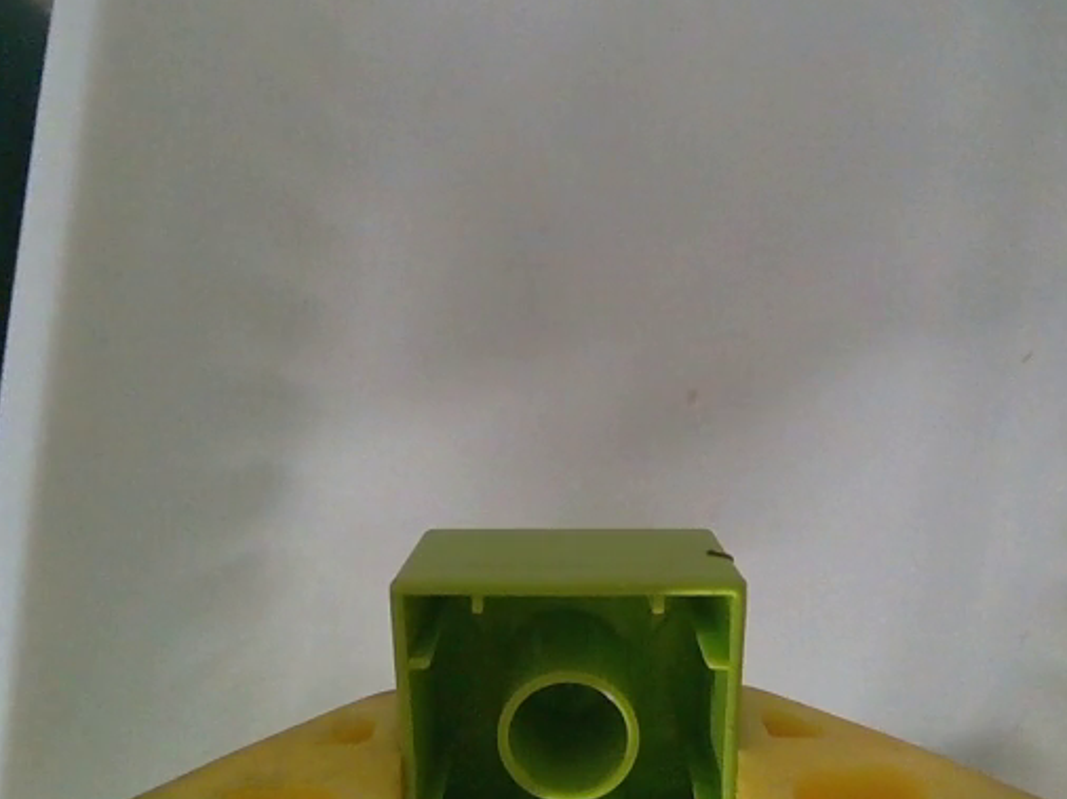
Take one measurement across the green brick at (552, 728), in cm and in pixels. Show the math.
Actual size: about 2.8 cm
Opposite edges: (405, 728), (734, 728)
Size in the image = 734 - 405 = 329 px
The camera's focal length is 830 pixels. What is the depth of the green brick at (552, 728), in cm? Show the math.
Distance from the camera = focal length * actual size / size in the image = 830 * 2.8 / 329 = 7.1 cm
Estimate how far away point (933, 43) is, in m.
0.147
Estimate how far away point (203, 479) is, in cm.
13.8
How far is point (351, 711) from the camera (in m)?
0.083
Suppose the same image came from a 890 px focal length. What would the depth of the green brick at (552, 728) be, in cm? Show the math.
Distance from the camera = focal length * actual size / size in the image = 890 * 2.8 / 329 = 7.6 cm
